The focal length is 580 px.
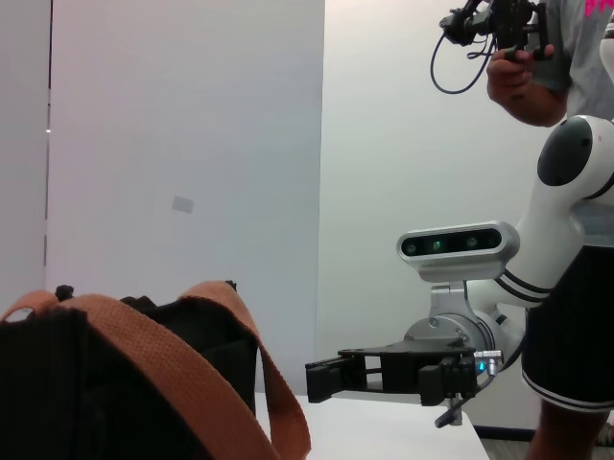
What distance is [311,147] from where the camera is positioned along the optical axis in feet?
2.674

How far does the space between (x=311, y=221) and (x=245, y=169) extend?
118 mm

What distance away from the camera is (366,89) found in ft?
6.067

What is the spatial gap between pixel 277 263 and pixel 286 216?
0.219 ft

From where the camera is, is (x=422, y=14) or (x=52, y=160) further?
(x=422, y=14)

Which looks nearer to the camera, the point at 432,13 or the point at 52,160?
the point at 52,160

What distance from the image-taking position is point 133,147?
0.815 m

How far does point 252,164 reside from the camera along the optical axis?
81.5 cm

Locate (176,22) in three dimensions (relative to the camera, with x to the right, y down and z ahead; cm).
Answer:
(-17.3, -29.2, 81.7)

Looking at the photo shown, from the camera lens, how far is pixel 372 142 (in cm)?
185.5

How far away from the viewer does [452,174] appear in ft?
6.054

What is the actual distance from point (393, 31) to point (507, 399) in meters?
1.239

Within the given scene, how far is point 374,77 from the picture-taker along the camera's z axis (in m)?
1.848

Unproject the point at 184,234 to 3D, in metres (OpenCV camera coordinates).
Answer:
(-0.162, 0.002, 0.815)

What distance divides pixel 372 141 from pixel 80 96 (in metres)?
1.173

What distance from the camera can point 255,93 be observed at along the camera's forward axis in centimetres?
81.5

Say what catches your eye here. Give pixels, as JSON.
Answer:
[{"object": "bag", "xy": [116, 382]}, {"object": "person", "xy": [567, 287]}]
